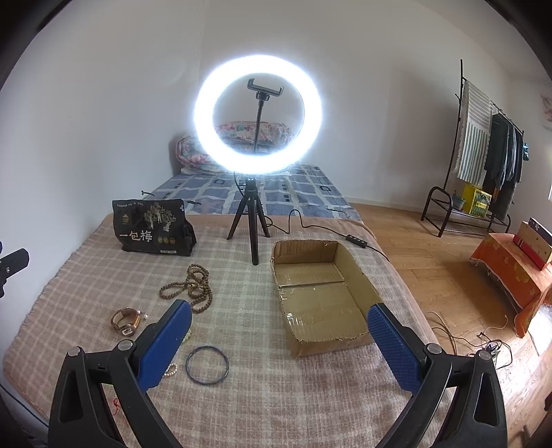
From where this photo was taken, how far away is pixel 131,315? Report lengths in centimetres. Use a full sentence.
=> Relative to the camera, pixel 131,315 sits at a depth of 32.8 cm.
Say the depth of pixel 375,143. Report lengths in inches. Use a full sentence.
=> Along the camera's viewing axis, pixel 375,143 is 62.2 in out.
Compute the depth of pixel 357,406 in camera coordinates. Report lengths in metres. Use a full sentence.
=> Relative to the camera, pixel 357,406 sits at a depth of 0.225 m.
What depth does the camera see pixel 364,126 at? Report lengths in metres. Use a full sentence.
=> The camera is separated from pixel 364,126 by 1.510 m.
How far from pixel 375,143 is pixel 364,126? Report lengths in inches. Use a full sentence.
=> The segment joining pixel 364,126 and pixel 375,143 has a length of 7.2 in.
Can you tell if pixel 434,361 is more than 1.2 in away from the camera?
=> Yes
